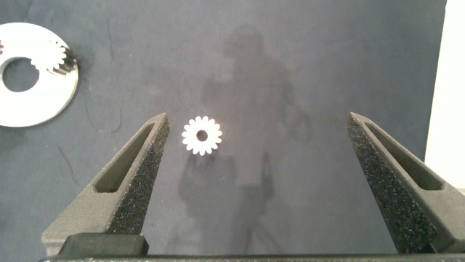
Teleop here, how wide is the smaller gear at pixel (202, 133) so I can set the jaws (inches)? It measures about 1.9 inches.
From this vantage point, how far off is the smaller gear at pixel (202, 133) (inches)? About 12.3 inches from the camera.
